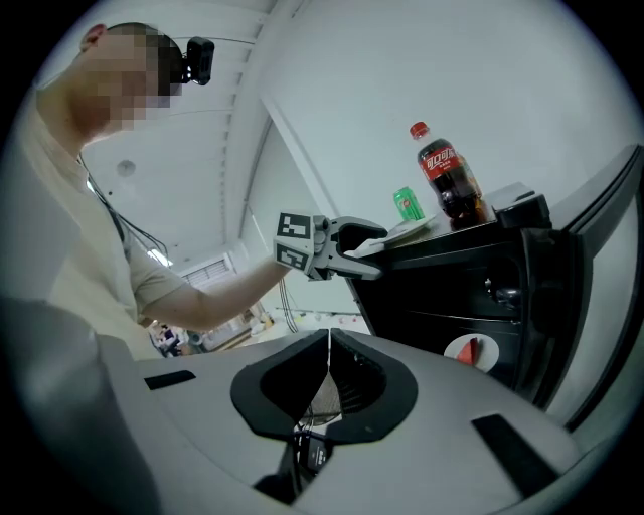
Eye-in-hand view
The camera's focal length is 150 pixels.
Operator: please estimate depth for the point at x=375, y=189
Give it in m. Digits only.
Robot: 0.592
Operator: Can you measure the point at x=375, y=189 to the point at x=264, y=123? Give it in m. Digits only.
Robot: 1.544
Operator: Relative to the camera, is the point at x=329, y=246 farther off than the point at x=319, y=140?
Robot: No.
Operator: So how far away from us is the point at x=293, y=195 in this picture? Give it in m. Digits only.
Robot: 1.290
